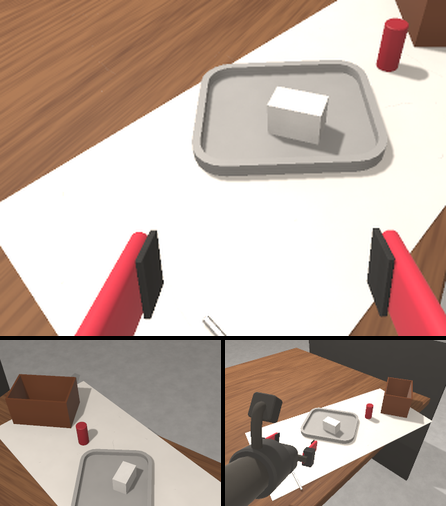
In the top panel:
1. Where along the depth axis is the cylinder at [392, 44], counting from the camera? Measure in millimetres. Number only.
359
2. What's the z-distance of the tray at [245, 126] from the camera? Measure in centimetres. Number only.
35.0
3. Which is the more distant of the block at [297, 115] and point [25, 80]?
point [25, 80]
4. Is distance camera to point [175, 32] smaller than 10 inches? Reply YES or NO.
NO
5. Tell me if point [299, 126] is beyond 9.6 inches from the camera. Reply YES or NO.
YES
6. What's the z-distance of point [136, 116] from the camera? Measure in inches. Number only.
15.0
